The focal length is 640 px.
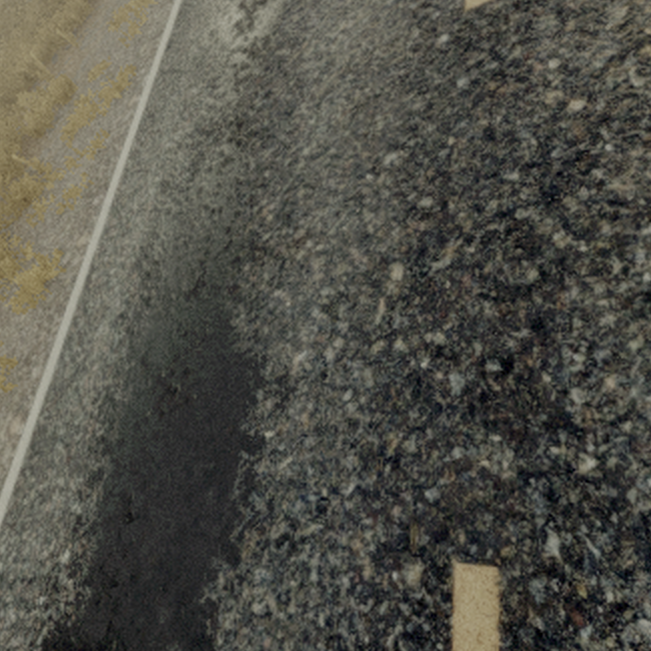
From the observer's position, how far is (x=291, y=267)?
4124 millimetres

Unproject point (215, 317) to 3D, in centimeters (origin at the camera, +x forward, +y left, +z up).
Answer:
(429, 77, 6)

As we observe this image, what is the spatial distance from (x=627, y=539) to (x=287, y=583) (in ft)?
4.72

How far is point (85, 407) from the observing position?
15.2 feet

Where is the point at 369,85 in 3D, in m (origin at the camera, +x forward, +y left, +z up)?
(4.58, -0.28, 1.71)

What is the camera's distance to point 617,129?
11.3ft

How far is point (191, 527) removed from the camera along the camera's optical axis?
3.57 m

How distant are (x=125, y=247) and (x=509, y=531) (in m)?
3.90

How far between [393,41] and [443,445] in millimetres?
3036

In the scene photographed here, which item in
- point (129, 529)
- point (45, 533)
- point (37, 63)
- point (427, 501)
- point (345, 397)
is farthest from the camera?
point (37, 63)

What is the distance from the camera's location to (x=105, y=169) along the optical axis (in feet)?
21.9

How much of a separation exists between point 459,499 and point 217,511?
133 centimetres

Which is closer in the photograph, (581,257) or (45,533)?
(581,257)

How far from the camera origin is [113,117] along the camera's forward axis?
23.8ft

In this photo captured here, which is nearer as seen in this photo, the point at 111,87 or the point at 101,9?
the point at 111,87

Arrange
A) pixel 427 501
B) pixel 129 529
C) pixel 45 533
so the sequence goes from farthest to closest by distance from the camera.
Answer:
pixel 45 533
pixel 129 529
pixel 427 501

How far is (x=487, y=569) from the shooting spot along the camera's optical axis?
2.76 metres

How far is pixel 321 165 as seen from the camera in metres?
4.44

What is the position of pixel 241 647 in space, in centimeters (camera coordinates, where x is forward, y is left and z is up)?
(309, 42, -152)

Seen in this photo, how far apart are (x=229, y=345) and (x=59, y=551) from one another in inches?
69.8

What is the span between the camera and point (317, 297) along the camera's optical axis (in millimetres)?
3891

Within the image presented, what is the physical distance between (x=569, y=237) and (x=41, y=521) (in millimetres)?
3753
